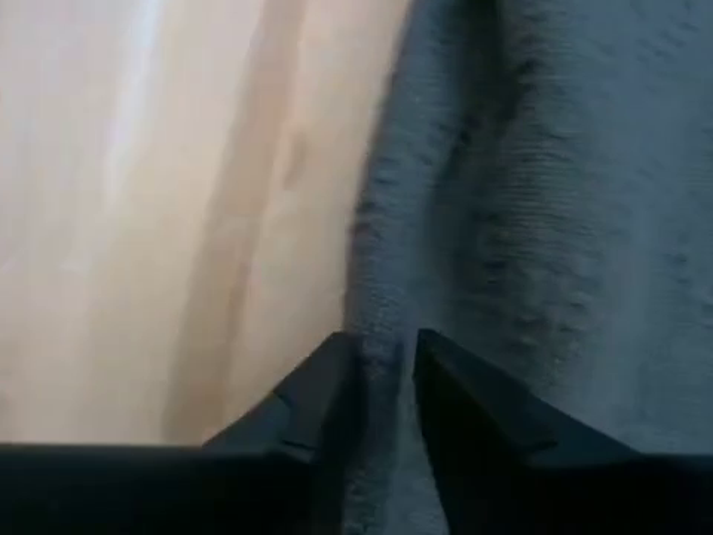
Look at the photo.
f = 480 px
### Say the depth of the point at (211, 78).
Estimated at 14.1 cm.

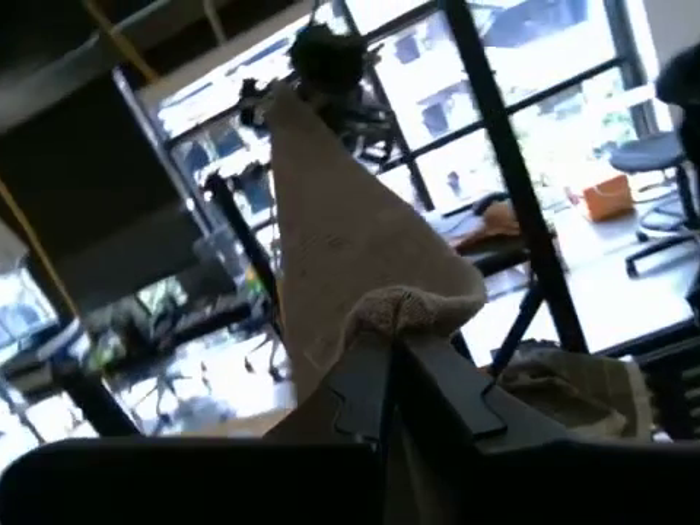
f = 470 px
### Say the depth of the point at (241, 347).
Estimated at 355.2 cm.

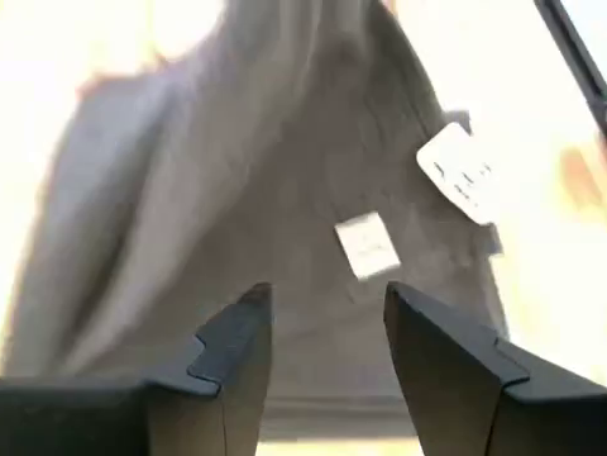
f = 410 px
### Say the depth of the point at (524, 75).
Estimated at 29.1 cm.

